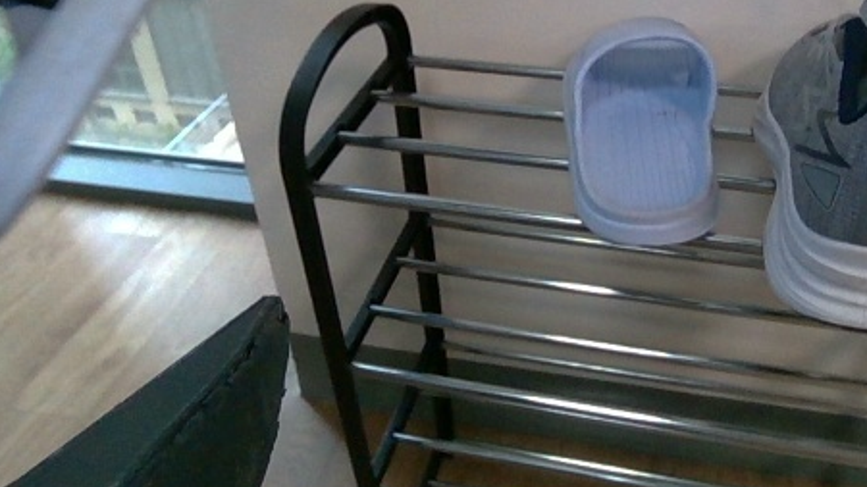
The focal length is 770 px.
1. With x increasing toward the image's left edge, which of the slipper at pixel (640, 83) or the grey sneaker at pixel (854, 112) has the larger x?
1: the grey sneaker
2: the slipper
2
2. If you stood in front of the camera, facing it, which way, right or left, would you turn your head to look straight at the grey sneaker?
1: right
2: left
2
3. Would an on-camera flash light the slipper more strongly than the grey sneaker?
1: yes
2: no
2
